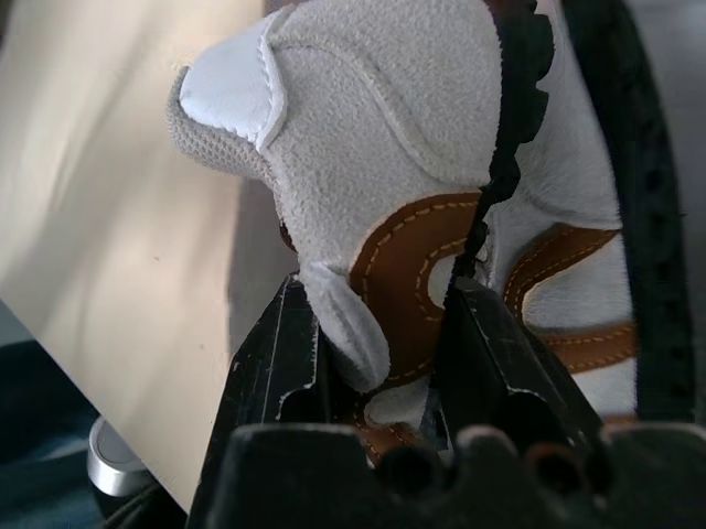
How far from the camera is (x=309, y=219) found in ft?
0.222

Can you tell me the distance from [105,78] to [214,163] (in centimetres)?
24.9

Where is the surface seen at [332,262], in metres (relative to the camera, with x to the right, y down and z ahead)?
(-0.002, 0.000, 0.067)

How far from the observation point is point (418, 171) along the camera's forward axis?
0.229 ft

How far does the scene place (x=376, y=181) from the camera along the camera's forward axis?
0.069 meters

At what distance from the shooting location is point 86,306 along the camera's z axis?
30.0cm

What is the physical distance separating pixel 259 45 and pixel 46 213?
31.1 cm

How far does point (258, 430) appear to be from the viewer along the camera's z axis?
5.7cm

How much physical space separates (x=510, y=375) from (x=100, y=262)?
29.5cm

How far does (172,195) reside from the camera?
0.250m

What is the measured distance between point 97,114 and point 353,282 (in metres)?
0.283

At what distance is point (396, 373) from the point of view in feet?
0.246

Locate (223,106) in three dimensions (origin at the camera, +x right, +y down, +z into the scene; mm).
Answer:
(-22, -28, 77)

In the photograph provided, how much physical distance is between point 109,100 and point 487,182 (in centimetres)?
27.7

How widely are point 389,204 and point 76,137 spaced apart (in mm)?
299

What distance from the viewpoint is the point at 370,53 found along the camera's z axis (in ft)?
0.231

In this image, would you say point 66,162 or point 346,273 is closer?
point 346,273

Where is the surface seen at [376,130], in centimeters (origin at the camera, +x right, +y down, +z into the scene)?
(0.5, -2.1, 7.0)

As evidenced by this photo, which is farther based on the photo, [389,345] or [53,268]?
[53,268]

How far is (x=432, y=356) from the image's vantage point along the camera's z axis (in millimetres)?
76

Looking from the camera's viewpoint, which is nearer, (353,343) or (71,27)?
(353,343)
